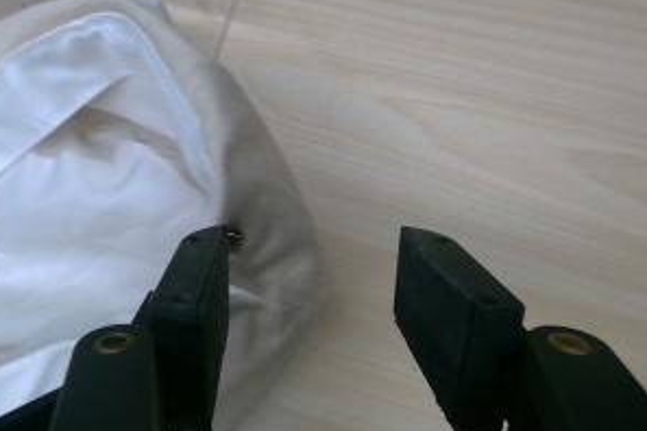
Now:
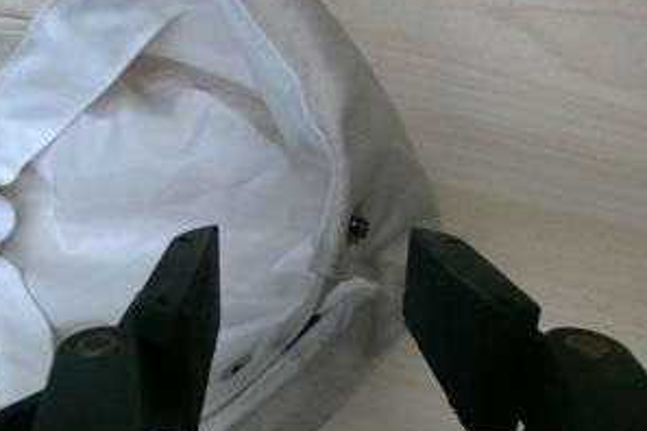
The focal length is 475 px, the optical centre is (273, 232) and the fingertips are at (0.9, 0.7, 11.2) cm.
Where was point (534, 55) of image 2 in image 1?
[416, 136]
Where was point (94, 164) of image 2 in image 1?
[34, 196]
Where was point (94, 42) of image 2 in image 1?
[47, 91]
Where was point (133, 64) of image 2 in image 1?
[81, 114]
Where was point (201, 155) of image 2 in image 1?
[130, 194]
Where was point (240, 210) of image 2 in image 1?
[163, 244]
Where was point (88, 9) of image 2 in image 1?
[45, 64]
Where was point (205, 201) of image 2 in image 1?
[132, 235]
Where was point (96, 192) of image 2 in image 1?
[33, 225]
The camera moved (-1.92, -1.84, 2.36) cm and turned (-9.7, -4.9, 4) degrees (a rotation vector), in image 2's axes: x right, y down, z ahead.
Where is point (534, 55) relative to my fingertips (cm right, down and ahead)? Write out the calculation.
In image 1: (416, 136)
Lens distortion: small
Without the rotation = (416, 136) rotated by (9.7, 4.9, -4) degrees = (460, 32)
Shift in x = 460 − 534 = -74 px
Pixels from centre = 460 − 273 = 187 px
Depth = (focal length × move right − pixels from centre × move ahead) / shift = (475 × (-1.92) − 187 × 2.36) / (-74) = (-912 − 441.32) / (-74) = -1353.32 / (-74) = 18.3 cm
Right of the camera ≈ 10.2 cm
Down from the camera ≈ -6.9 cm
Offset = (right, down, depth) − fingertips = (10.2, -6.9, 18.3) − (0.9, 0.7, 11.2) = (9.3, -7.6, 7.1) cm
Between the fingers? no
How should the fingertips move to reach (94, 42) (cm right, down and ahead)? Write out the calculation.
In image 1: (47, 91)
Lens distortion: small
Without the rotation = (47, 91) rotated by (9.7, 4.9, -4) degrees = (70, 21)
Shift in x = 70 − 94 = -24 px
Pixels from centre = 70 − 273 = -203 px
Depth = (focal length × move right − pixels from centre × move ahead) / shift = (475 × (-1.92) − (-203) × 2.36) / (-24) = (-912 − (-479.08)) / (-24) = -432.92 / (-24) = 18.0 cm
Right of the camera = (x − centre x) × depth / focal length = (94 − 273) × 18.0 / 475 = -6.8 cm
Down from the camera = (y − centre y) × depth / focal length = (42 − 232) × 18.0 / 475 = -7.2 cm
Offset = (right, down, depth) − fingertips = (-6.8, -7.2, 18.0) − (0.9, 0.7, 11.2) = (-7.7, -7.9, 6.8) cm
Between the fingers? no
